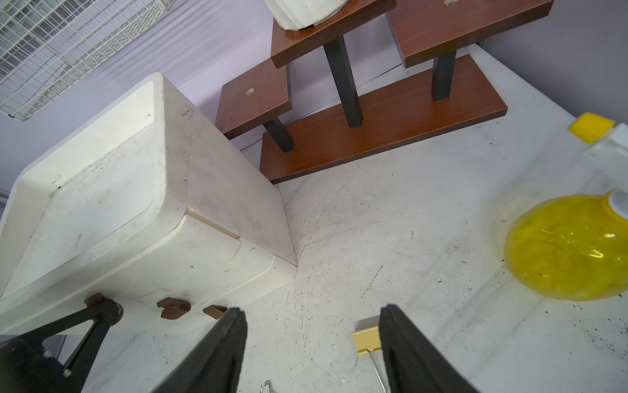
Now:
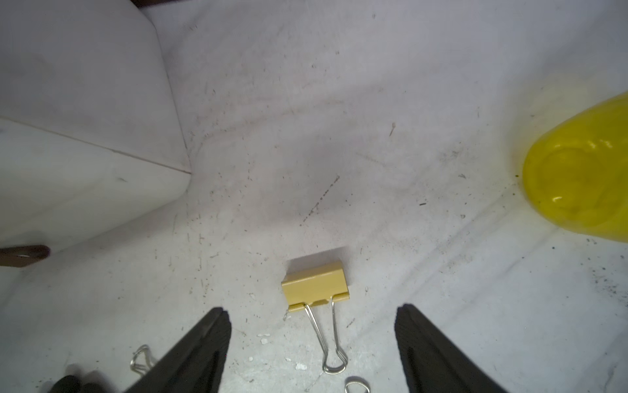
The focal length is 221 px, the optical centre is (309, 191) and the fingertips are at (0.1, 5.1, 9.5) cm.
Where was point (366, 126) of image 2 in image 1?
[396, 234]
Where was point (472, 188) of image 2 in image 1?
[472, 270]
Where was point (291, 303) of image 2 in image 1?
[359, 349]
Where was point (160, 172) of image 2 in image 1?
[286, 265]
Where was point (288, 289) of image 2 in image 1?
[356, 338]
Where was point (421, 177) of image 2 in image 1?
[436, 263]
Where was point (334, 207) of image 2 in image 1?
[381, 285]
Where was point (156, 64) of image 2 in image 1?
[281, 210]
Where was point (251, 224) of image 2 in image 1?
[331, 297]
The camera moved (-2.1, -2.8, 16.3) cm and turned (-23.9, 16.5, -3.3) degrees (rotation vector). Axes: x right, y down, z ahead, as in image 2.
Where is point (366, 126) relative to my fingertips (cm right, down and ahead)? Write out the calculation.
Same point in image 1: (396, 234)
Lens distortion: small
Corrected for the turn = (396, 234) rotated by (23.9, -16.5, 3.3) degrees = (328, 143)
Disparity in x = 328 - 366 = -38 px
Pixels from centre = 328 - 309 = 19 px
Depth = (focal length · move right - pixels from centre · move ahead) / disparity = (221 · (-2.1) - 19 · 16.3) / (-38) = (-464.1 - 309.7) / (-38) = -773.8 / (-38) = 20.4 cm
Right of the camera ≈ 5.3 cm
Down from the camera ≈ -5.6 cm
Offset = (right, down, depth) - fingertips = (5.3, -5.6, 20.4) - (0.1, 5.1, 9.5) = (5.2, -10.7, 10.9) cm
Between the fingers? no
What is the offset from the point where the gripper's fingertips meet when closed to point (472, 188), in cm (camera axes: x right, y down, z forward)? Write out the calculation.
Same point in image 1: (472, 270)
Lens distortion: small
Corrected for the turn = (472, 270) rotated by (23.9, -16.5, 3.3) degrees = (381, 176)
Disparity in x = 381 - 472 = -91 px
Pixels from centre = 381 - 309 = 72 px
Depth = (focal length · move right - pixels from centre · move ahead) / disparity = (221 · (-2.1) - 72 · 16.3) / (-91) = (-464.1 - 1173.6) / (-91) = -1637.7 / (-91) = 18.0 cm
Right of the camera = (x - centre x) · depth / focal length = (472 - 309) · 18.0 / 221 = 13.3 cm
Down from the camera = (y - centre y) · depth / focal length = (188 - 191) · 18.0 / 221 = -0.2 cm
Offset = (right, down, depth) - fingertips = (13.3, -0.2, 18.0) - (0.1, 5.1, 9.5) = (13.2, -5.3, 8.5) cm
Between the fingers? no
